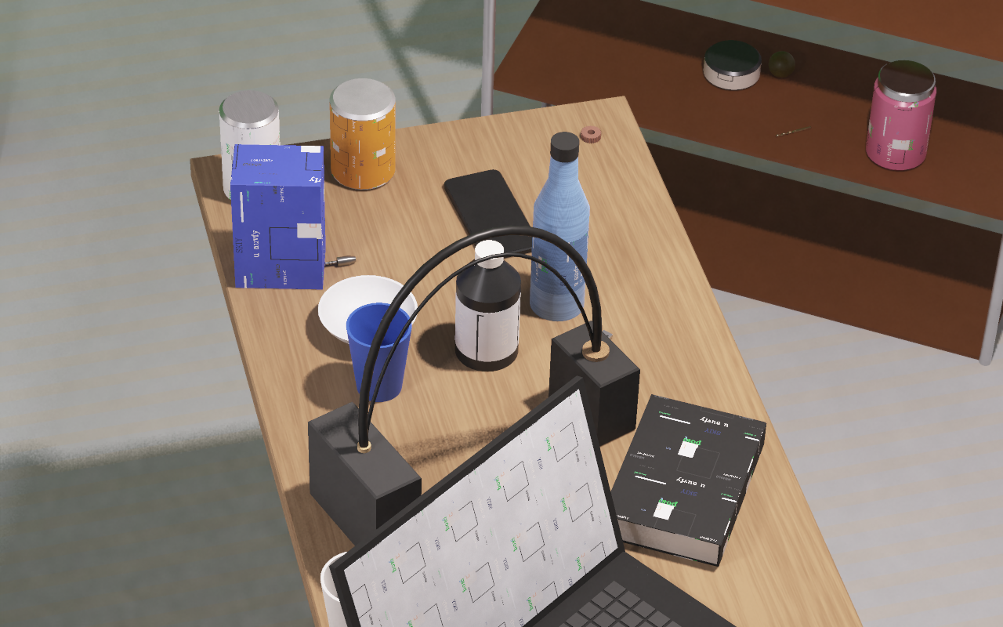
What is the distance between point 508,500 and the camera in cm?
285.4

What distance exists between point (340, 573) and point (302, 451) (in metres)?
0.405

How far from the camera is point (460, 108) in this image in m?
4.855

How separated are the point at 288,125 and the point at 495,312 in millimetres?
1738

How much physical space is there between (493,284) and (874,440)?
4.396 feet

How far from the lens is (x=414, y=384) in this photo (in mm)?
3178

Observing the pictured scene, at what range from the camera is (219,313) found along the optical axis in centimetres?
448.9

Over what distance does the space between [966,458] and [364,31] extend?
132.2 cm

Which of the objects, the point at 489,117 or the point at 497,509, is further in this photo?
the point at 489,117

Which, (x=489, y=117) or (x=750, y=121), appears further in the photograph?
(x=750, y=121)

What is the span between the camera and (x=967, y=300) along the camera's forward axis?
453.9cm

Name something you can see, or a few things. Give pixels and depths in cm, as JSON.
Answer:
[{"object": "plug", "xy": [342, 260], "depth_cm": 330.5}, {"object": "book", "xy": [686, 479], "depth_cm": 304.1}]

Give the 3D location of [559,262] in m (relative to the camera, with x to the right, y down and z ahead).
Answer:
(0.062, -0.054, 3.195)

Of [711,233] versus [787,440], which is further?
[711,233]

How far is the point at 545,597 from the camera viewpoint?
9.592 feet

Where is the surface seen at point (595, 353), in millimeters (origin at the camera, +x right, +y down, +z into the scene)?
(97, 42, 3080)

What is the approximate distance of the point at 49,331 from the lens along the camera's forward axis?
4.451 m

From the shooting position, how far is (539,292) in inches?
127.41
